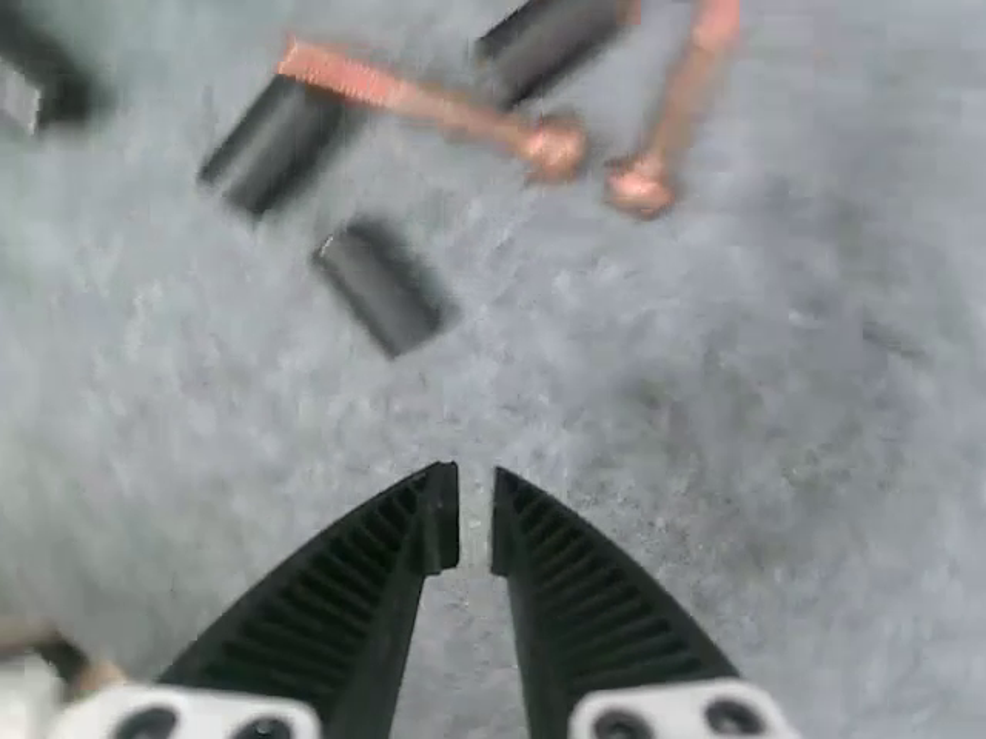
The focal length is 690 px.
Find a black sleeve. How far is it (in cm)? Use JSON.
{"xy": [382, 287], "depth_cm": 18.6}
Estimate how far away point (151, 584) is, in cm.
20.1
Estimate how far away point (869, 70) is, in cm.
19.8
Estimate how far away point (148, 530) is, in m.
0.196
